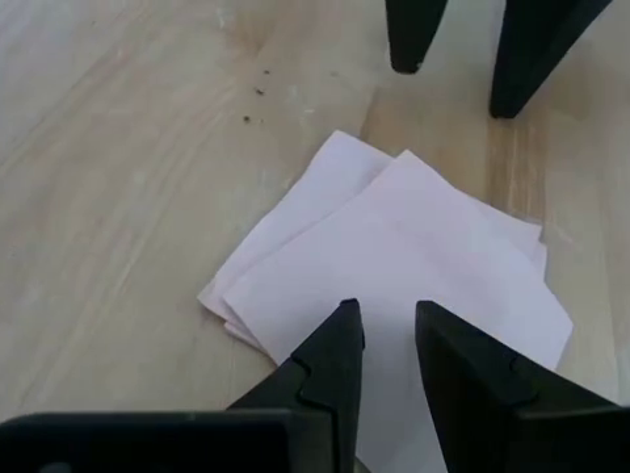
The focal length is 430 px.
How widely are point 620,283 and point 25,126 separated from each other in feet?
0.60

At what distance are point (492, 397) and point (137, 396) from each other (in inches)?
2.89

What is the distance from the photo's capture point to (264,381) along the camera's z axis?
67 mm

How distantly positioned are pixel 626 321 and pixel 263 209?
11.2 centimetres

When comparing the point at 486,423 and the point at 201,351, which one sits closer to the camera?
the point at 486,423

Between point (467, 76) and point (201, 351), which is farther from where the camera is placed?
point (467, 76)

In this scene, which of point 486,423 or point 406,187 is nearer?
point 486,423

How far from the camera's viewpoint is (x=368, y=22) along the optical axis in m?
0.17

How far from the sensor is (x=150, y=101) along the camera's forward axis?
0.446ft

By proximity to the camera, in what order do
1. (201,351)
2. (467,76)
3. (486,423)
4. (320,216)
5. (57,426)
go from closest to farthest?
(57,426) → (486,423) → (201,351) → (320,216) → (467,76)

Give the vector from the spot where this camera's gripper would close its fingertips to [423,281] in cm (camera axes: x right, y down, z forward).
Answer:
(1.2, -0.8, 0.7)

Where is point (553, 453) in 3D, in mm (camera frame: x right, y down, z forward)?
(27, 25, 46)

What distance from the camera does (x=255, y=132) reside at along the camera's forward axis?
0.446 ft

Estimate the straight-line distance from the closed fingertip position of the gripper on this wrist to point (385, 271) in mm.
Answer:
13

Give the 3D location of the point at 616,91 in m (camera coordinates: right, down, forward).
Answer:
(0.133, -0.064, 0.178)

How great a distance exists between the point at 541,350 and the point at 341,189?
0.07 metres

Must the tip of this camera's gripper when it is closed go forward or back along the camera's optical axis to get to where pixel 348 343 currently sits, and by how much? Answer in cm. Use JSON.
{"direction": "back", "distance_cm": 2.7}

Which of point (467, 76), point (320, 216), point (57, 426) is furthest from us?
point (467, 76)

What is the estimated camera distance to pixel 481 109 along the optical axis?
157mm

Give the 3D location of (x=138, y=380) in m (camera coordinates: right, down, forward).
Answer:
(-0.039, 0.032, 0.095)

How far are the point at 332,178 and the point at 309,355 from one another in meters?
0.07

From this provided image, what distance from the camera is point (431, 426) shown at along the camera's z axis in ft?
0.32

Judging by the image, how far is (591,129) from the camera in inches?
6.33

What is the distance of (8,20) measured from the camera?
145 mm

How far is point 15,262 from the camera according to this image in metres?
0.10

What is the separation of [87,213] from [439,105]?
0.12 meters

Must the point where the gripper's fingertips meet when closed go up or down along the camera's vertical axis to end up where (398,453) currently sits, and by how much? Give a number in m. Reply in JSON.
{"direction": "down", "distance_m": 0.029}
